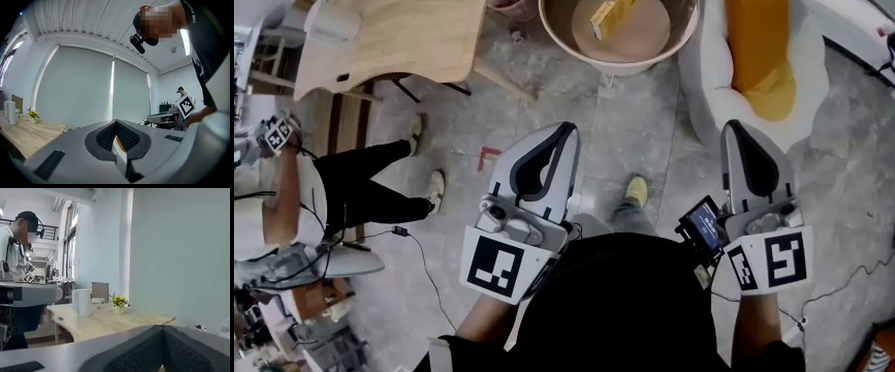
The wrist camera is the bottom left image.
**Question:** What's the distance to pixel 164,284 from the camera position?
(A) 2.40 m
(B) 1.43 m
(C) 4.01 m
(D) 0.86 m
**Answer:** (B)

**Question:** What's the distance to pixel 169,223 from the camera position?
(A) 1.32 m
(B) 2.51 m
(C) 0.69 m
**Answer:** (A)

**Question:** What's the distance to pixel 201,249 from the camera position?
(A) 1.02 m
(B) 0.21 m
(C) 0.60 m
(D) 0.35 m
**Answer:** (A)

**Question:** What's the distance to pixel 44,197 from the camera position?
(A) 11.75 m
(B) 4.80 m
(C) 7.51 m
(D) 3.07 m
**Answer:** (C)

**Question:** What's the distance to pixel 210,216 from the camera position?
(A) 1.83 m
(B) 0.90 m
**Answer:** (B)

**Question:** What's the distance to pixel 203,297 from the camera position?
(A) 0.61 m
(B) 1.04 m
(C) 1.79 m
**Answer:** (B)

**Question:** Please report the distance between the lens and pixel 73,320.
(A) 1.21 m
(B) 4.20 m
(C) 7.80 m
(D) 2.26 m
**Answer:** (A)

